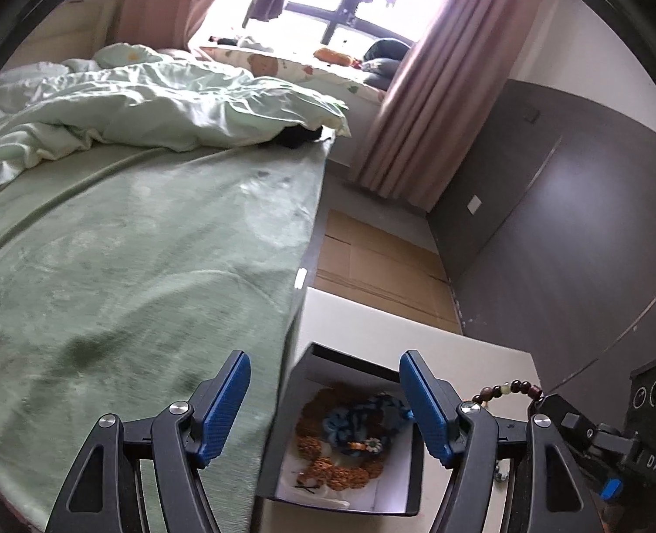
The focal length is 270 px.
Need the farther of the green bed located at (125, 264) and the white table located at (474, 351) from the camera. The white table
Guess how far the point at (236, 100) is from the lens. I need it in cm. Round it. ~54 cm
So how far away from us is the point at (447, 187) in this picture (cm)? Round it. ~154 cm
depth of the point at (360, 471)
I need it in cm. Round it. ~15 cm
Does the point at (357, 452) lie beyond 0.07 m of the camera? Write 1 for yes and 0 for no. 1
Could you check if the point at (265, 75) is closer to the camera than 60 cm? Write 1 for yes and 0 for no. 0
